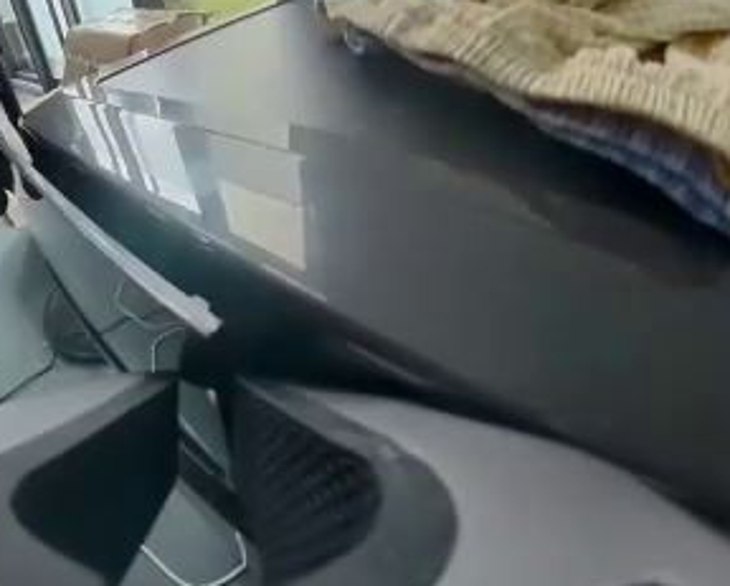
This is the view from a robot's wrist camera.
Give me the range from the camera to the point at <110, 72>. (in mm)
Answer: 181 mm.
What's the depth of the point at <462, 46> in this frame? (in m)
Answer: 0.125 m.
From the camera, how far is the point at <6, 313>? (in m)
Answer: 0.919 m.
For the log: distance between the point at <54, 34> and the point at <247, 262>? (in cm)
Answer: 276.5 cm.
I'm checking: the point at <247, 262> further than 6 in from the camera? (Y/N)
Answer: N.
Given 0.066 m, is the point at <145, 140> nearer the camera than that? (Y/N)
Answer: N.
